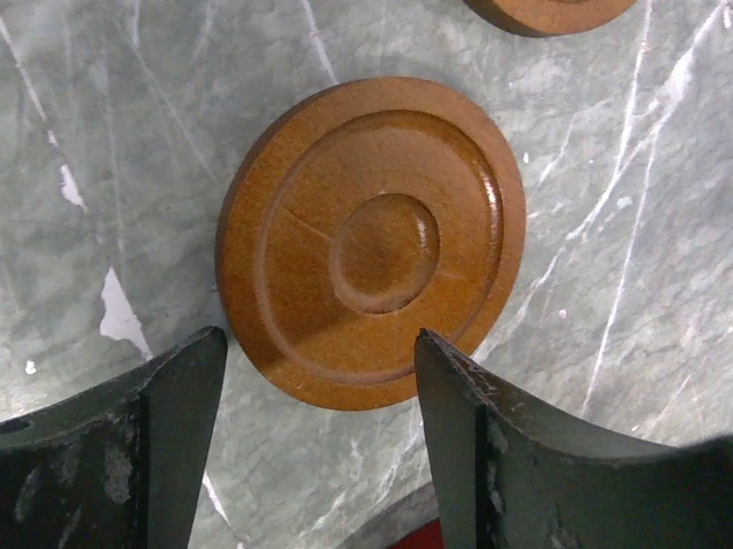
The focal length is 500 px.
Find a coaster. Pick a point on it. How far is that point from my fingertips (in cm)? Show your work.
Where the fingertips would meet: pixel (317, 335), depth ≈ 14.9 cm
Coaster: pixel (370, 225), depth ≈ 15.8 cm
Forward = object depth − fingertip depth = 15.8 − 14.9 = 0.9 cm
Right of the fingertips ≈ 1.7 cm
Down from the fingertips ≈ -3.4 cm
Straight-line distance = √(forward² + right² + down²) = √(0.9² + 1.7² + (-3.4)²) = 3.9 cm
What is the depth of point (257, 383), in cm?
16.5
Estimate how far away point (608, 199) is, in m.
0.21
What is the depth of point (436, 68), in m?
0.16
